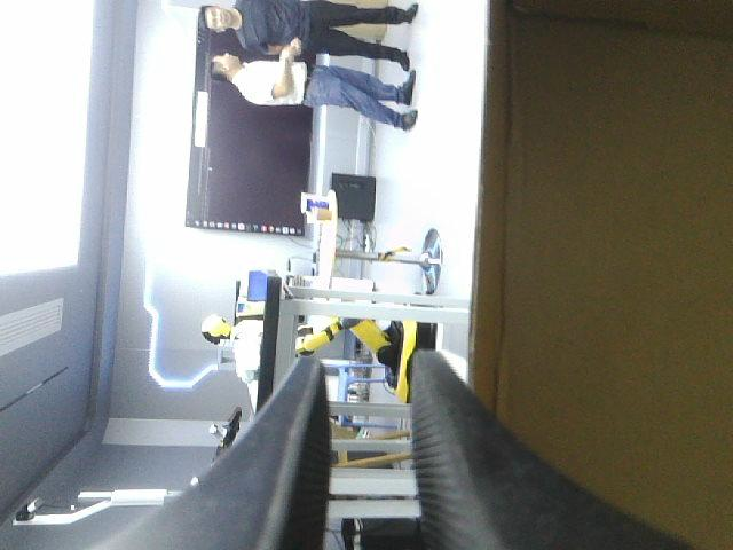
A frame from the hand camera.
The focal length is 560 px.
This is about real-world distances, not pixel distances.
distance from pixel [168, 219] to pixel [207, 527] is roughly six hundred forty-eight centimetres
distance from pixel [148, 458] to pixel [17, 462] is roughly one hundred forty-seven centimetres
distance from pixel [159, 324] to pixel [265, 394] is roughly four hundred fifty-four centimetres
